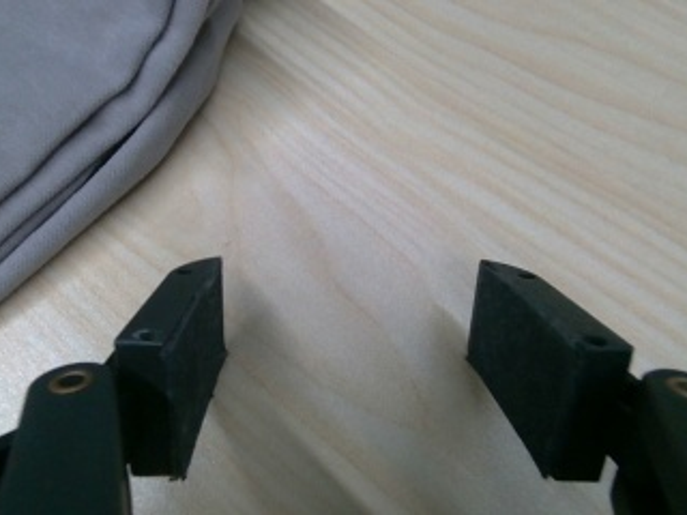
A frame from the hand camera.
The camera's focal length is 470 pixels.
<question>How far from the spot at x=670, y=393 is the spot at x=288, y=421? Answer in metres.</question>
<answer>0.068</answer>
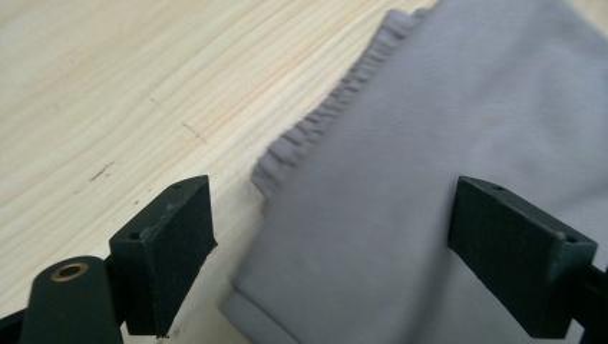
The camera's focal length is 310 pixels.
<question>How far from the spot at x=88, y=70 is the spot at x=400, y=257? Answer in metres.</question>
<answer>0.193</answer>
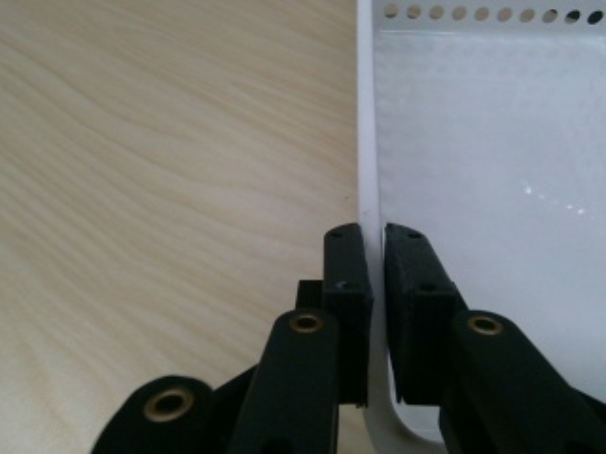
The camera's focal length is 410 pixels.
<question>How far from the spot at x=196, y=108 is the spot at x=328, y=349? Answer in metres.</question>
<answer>0.203</answer>
